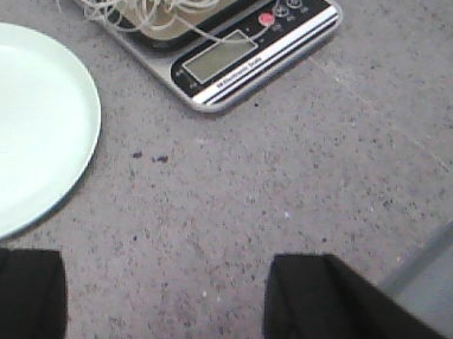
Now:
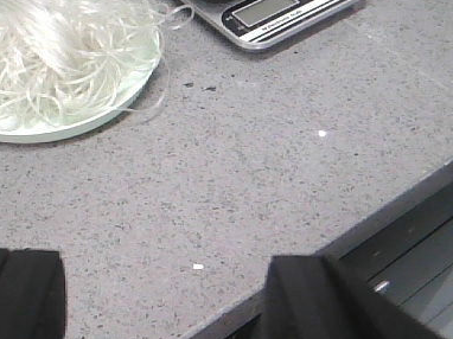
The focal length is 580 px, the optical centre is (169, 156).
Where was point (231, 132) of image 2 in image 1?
[186, 217]
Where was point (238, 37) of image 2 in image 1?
[191, 98]
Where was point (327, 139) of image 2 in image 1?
[293, 221]
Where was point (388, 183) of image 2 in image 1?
hidden
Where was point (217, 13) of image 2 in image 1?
[166, 66]
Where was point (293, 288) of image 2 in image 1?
on the gripper
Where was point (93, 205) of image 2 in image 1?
hidden
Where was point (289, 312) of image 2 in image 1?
on the gripper
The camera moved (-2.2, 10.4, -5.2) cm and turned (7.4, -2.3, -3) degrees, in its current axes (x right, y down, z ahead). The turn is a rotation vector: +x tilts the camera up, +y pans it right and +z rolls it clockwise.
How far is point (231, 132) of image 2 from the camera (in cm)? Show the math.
In image 1: (186, 217)
Lens distortion: small
Corrected for the turn = (186, 217) rotated by (-7.4, 2.3, 3) degrees = (205, 296)
Disparity in y = 296 - 132 = 164 px
Pixels from centre = 296 - 156 = 140 px
Depth = (focal length · move down - pixels from centre · move ahead) / disparity = (580 · 10.4 - 140 · (-5.2)) / 164 = (6032 - (-728)) / 164 = 6760 / 164 = 41.2 cm
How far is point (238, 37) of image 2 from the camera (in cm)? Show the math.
In image 1: (191, 98)
Lens distortion: small
Corrected for the turn = (191, 98) rotated by (-7.4, 2.3, 3) degrees = (215, 175)
Disparity in y = 175 - 37 = 138 px
Pixels from centre = 175 - 156 = 19 px
Depth = (focal length · move down - pixels from centre · move ahead) / disparity = (580 · 10.4 - 19 · (-5.2)) / 138 = (6032 - (-98.8)) / 138 = 6130.8 / 138 = 44.4 cm
